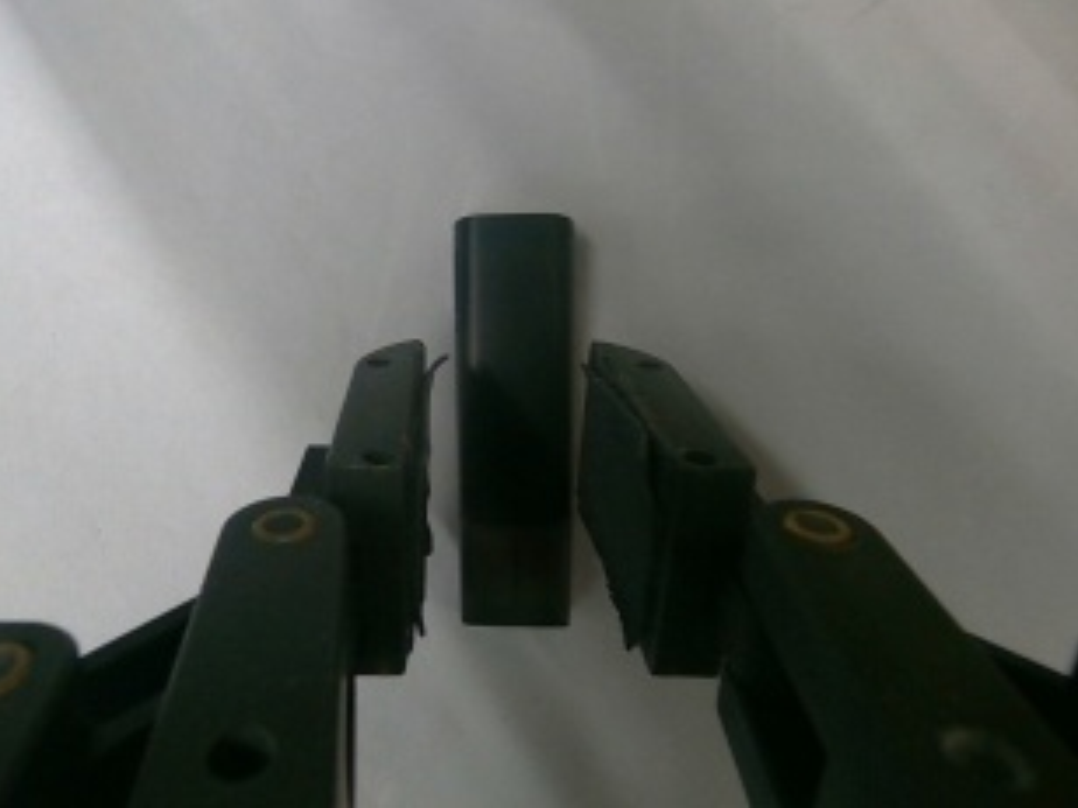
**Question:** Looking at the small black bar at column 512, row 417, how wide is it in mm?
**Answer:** 16 millimeters

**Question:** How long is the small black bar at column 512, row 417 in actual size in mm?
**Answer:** 60 millimeters

